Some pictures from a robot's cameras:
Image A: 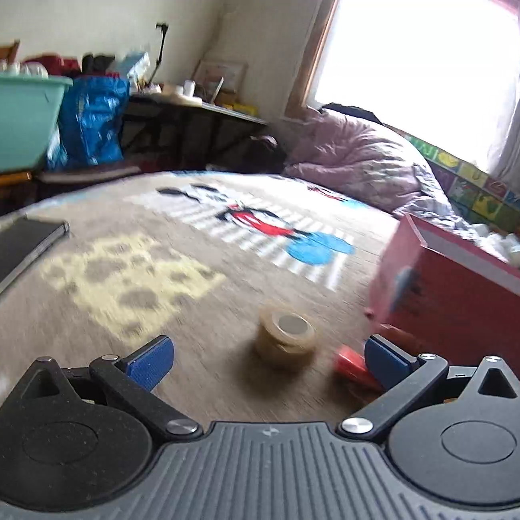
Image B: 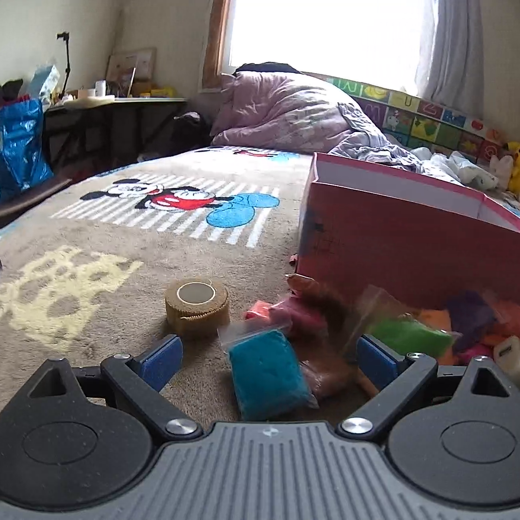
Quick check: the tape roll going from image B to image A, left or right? right
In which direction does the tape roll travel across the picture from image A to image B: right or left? left
